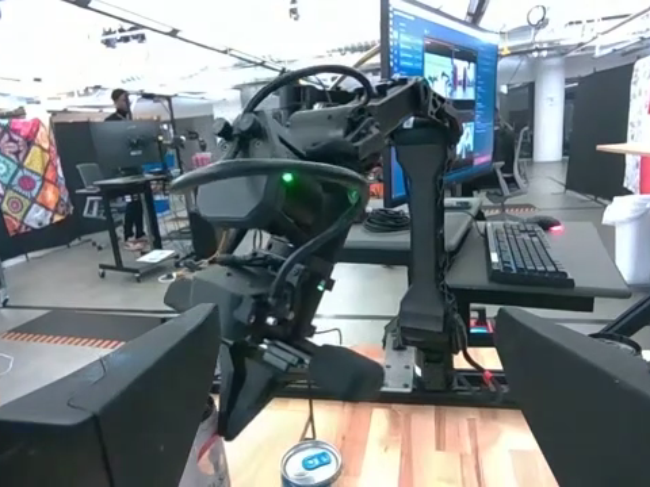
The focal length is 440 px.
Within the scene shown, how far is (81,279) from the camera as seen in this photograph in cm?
418.3

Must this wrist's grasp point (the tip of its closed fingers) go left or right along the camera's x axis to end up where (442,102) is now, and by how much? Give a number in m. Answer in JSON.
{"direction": "right", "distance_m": 0.137}

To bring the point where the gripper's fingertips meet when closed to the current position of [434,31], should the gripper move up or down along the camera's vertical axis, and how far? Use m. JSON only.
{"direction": "up", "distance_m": 0.502}

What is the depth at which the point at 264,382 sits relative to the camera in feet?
1.053

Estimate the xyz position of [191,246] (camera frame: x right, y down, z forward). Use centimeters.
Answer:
(-143.6, 3.8, 469.7)

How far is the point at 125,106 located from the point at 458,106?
4.676 metres

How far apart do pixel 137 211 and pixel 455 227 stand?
4.174 meters

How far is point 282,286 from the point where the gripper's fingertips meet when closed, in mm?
182

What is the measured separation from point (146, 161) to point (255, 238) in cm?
413.5

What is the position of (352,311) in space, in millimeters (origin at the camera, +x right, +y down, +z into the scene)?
(191, 476, 3048)

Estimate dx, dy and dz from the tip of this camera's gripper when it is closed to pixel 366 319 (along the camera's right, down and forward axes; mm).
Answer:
(264, 489, 2805)

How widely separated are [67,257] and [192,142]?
199.9 cm

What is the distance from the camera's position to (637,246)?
2967 millimetres

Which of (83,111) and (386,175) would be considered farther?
(83,111)

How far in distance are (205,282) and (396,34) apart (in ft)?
2.486

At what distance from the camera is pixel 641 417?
0.065m

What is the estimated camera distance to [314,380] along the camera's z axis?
29.4 centimetres

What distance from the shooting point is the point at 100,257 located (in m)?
4.875

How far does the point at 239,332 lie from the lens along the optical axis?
279 millimetres

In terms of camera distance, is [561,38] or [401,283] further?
[561,38]

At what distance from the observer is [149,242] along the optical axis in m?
4.754

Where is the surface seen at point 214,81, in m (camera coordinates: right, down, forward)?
(-1.334, -1.951, 5.275)

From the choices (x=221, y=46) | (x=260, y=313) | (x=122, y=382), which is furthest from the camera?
(x=221, y=46)

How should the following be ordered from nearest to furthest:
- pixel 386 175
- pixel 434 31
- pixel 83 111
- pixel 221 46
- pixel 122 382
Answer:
pixel 122 382 → pixel 386 175 → pixel 434 31 → pixel 221 46 → pixel 83 111

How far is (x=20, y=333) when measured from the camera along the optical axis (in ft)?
10.138

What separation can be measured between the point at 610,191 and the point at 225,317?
5810 millimetres

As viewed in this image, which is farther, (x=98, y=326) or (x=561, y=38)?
(x=561, y=38)
